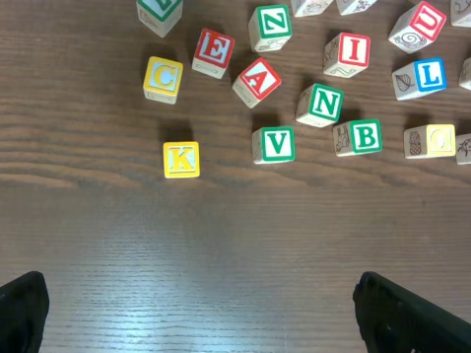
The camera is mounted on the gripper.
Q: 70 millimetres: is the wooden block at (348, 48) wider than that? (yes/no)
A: No.
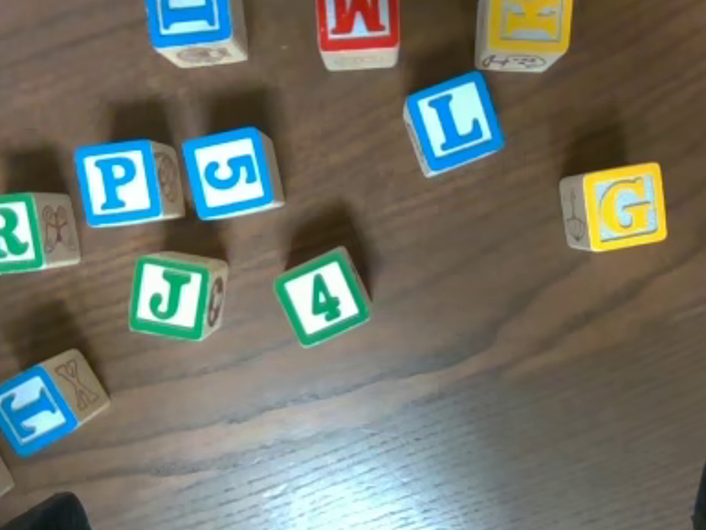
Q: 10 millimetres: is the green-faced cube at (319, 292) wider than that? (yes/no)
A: Yes.
